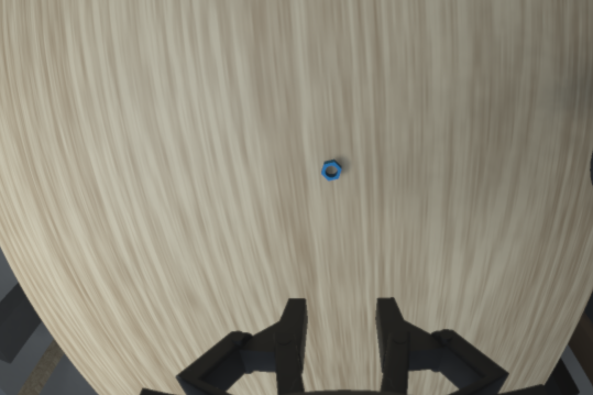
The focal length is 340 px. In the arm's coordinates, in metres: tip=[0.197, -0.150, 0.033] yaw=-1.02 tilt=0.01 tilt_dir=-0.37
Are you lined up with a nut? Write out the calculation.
Nut: pixel (328, 175)
Going straight down, the gripper lands at: (338, 177)
Gap right in the picture: about -0.007 m
Gap up in the picture: about 0.001 m
Picture right, in the arm's axes = (cos(yaw), sin(yaw)) = (cos(-1.02), sin(-1.02)) = (0.523, -0.852)
Picture up, in the arm's axes = (-sin(yaw), cos(yaw)) = (0.852, 0.523)
Move = gap right * picture right + gap up * picture up = -0.007 * (0.523, -0.852) + 0.001 * (0.852, 0.523) = (-0.003, 0.006) m
Target = tip + move = (0.197, -0.150) + (-0.003, 0.006) = (0.194, -0.144) m
Distance to move = sqrt((-0.003)^2 + 0.006^2) = 0.007 m
Lined up (within 0.02 m)? 0.007 < 0.02, so yes
